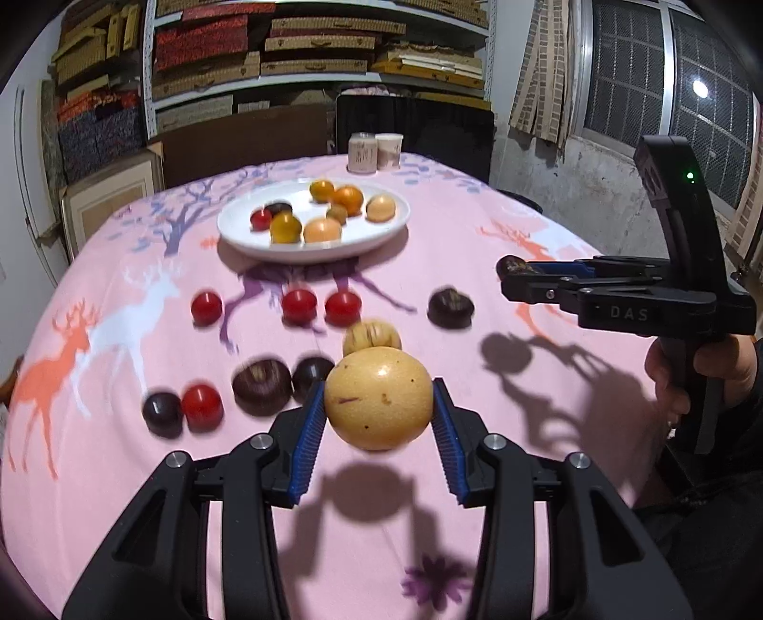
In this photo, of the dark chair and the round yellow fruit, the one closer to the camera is the round yellow fruit.
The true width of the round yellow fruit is 0.041 meters.
